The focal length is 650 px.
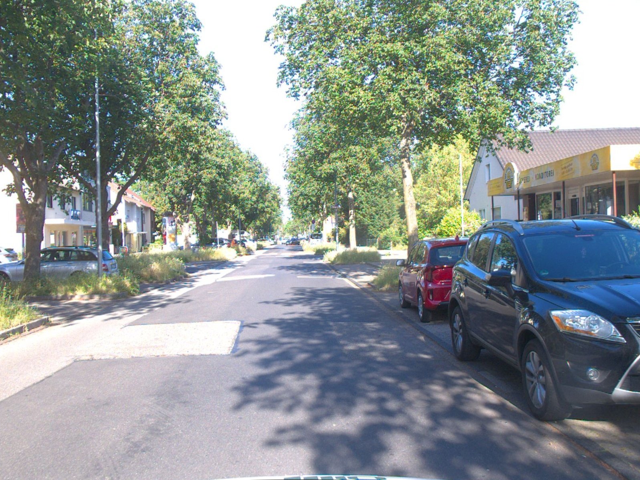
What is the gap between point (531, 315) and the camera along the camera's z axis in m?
5.80

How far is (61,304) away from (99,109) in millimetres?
6113

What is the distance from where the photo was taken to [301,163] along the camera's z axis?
1530 inches

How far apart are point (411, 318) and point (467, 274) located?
447 cm

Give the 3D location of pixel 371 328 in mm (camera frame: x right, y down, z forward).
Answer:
(886, 1453, 11205)

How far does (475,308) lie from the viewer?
307 inches

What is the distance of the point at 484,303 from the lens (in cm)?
735

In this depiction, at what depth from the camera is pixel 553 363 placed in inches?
214

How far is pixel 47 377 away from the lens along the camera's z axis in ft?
24.5

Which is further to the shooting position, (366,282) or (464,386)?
(366,282)

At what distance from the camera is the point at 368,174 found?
35675 millimetres

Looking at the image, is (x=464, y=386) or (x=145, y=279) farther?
(x=145, y=279)

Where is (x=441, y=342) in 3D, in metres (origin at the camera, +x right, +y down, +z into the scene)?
(1.81, 1.45, 9.70)

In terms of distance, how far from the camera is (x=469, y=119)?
18.3m

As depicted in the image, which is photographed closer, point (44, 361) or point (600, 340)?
point (600, 340)

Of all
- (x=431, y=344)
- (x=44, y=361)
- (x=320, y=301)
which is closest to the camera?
(x=44, y=361)

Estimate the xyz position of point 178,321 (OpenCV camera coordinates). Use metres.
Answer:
(-2.70, 1.48, 12.27)

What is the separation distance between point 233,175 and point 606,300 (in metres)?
52.5

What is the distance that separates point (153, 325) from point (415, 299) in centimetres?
504

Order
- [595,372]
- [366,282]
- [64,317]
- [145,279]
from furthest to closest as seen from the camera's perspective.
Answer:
[145,279] → [366,282] → [64,317] → [595,372]

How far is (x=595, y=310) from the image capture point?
5250mm

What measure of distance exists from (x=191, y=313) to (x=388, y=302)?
4.90 meters

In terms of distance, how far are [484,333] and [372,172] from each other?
30135mm
